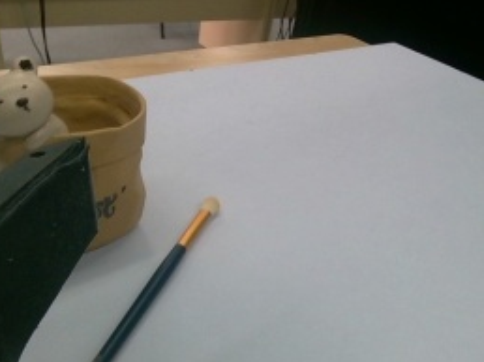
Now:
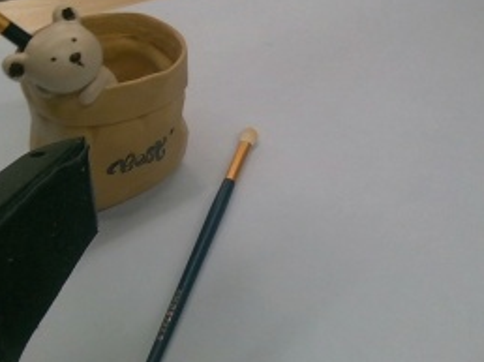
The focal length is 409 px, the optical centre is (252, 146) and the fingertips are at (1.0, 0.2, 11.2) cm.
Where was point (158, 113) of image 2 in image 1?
[108, 168]
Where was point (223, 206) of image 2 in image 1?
[169, 271]
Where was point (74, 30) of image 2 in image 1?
[28, 79]
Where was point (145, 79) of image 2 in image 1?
[96, 132]
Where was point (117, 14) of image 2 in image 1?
[89, 76]
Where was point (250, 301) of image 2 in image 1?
out of view
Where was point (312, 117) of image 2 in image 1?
[280, 191]
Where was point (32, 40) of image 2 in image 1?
out of view
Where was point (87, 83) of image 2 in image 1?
[33, 129]
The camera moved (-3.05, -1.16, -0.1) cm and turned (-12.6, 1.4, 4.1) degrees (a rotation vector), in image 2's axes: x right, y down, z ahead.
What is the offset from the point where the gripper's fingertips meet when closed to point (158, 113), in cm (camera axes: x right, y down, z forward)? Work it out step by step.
In image 1: (108, 168)
Lens distortion: small
With the camera's turn undone = (108, 168) rotated by (12.6, -1.4, -4.1) degrees = (94, 88)
Disparity in x = 94 - 158 = -64 px
Pixels from centre = 94 - 252 = -158 px
Depth = (focal length · move right - pixels from centre · move ahead) / disparity = (409 · (-3.05) - (-158) · (-0.1)) / (-64) = (-1247.45 - 15.8) / (-64) = -1263.25 / (-64) = 19.7 cm
Right of the camera = (x - centre x) · depth / focal length = (158 - 252) · 19.7 / 409 = -4.5 cm
Down from the camera = (y - centre y) · depth / focal length = (113 - 146) · 19.7 / 409 = -1.6 cm
Offset = (right, down, depth) - fingertips = (-4.5, -1.6, 19.7) - (1.0, 0.2, 11.2) = (-5.5, -1.8, 8.5) cm
Between the fingers? no
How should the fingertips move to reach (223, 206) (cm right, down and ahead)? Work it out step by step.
In image 1: (169, 271)
Lens distortion: small
With the camera's turn undone = (169, 271) rotated by (12.6, -1.4, -4.1) degrees = (168, 184)
Disparity in x = 168 - 223 = -55 px
Pixels from centre = 168 - 252 = -84 px
Depth = (focal length · move right - pixels from centre · move ahead) / disparity = (409 · (-3.05) - (-84) · (-0.1)) / (-55) = (-1247.45 - 8.4) / (-55) = -1255.85 / (-55) = 22.8 cm
Right of the camera = (x - centre x) · depth / focal length = (223 - 252) · 22.8 / 409 = -1.6 cm
Down from the camera = (y - centre y) · depth / focal length = (206 - 146) · 22.8 / 409 = 3.3 cm
Offset = (right, down, depth) - fingertips = (-1.6, 3.3, 22.8) - (1.0, 0.2, 11.2) = (-2.6, 3.1, 11.6) cm
Between the fingers? no
